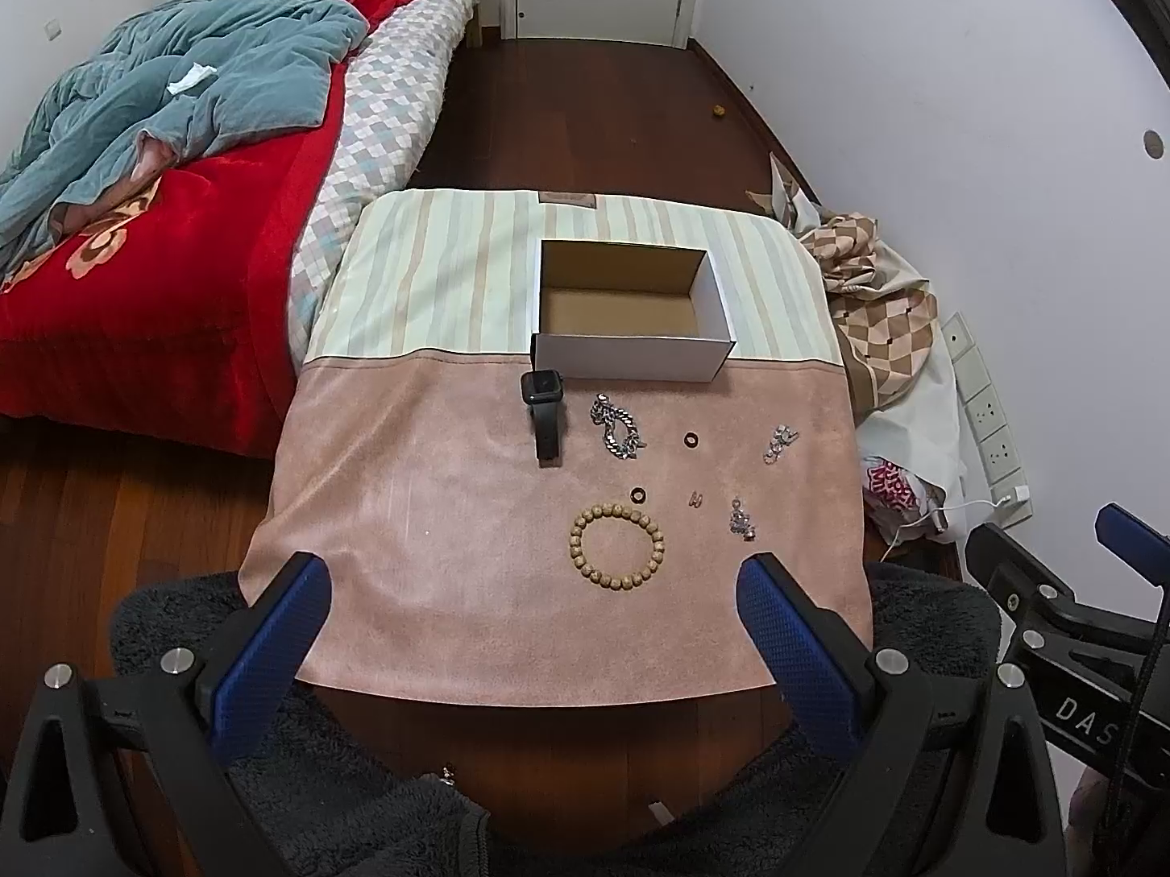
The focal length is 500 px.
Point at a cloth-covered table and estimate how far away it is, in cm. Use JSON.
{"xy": [398, 509], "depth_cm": 40.6}
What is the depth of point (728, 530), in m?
0.40
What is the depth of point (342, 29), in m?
0.72
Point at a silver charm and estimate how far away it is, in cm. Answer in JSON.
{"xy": [740, 519], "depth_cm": 40.5}
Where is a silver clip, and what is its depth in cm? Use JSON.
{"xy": [780, 444], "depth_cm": 44.0}
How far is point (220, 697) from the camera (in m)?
0.06
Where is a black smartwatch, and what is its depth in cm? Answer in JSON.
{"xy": [544, 413], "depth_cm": 40.7}
